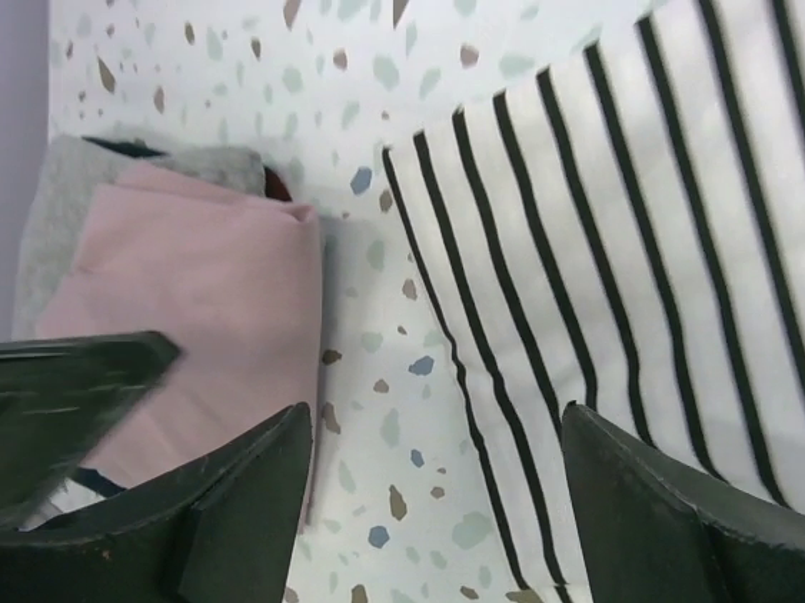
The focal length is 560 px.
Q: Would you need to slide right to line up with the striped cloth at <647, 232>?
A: yes
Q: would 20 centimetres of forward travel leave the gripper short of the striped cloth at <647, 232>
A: no
